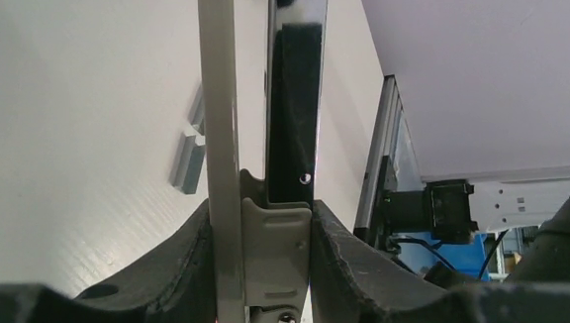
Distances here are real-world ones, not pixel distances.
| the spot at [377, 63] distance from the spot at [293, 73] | 69.4 centimetres |
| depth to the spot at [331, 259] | 9.7 centimetres |
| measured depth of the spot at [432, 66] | 81.5 centimetres |
